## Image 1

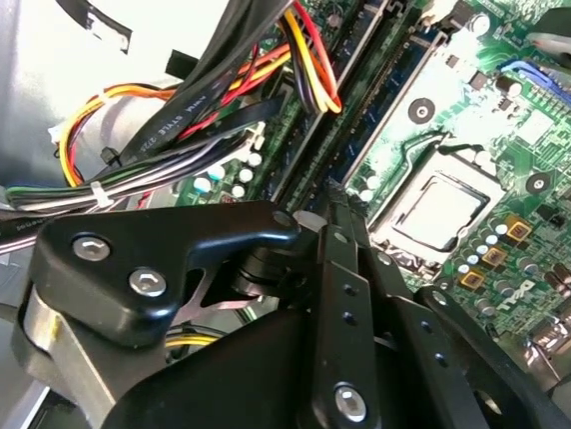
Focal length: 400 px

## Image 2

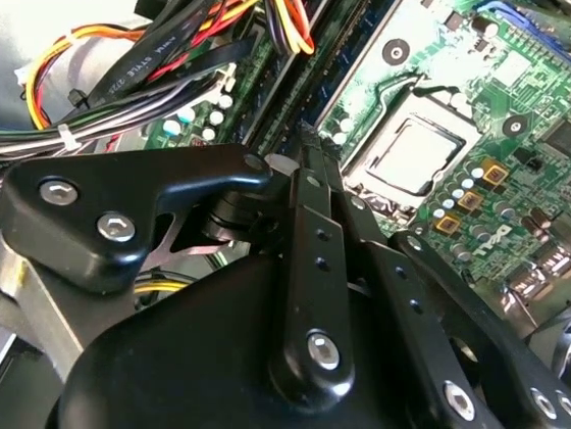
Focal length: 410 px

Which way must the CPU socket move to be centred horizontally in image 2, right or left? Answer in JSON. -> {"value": "left"}
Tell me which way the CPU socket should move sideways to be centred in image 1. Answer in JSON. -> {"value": "left"}
